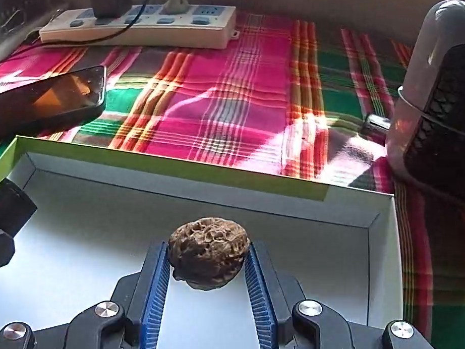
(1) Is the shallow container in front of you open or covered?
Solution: Open, with no lid on
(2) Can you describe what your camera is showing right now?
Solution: A brown, wrinkled walnut-like object sits between two blue-padded gripper fingers over a shallow white box with a green rim, on a colourful plaid cloth with a power strip and a dark phone-like object nearby.
(3) Quick one: is the brown wrinkled walnut near (209, 257) under 5.8 centimeters wide? (yes/no)
Solution: Yes.
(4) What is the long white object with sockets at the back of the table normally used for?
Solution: Plugging in electrical devices
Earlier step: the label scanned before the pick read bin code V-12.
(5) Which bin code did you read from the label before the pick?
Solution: The bin code on the label was V-12.
